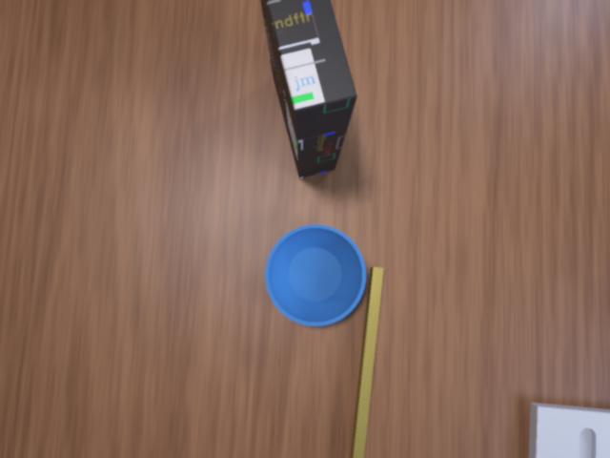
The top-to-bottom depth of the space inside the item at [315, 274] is 2.5 cm.
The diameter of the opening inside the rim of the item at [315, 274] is 8.0 cm.
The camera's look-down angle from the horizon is 84 deg.
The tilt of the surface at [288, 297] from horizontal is 55 deg.
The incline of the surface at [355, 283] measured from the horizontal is 61 deg.
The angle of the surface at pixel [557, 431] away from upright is 90 deg.
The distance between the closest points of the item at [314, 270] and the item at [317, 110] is 4.7 cm.
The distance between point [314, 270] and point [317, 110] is 18.0 cm.
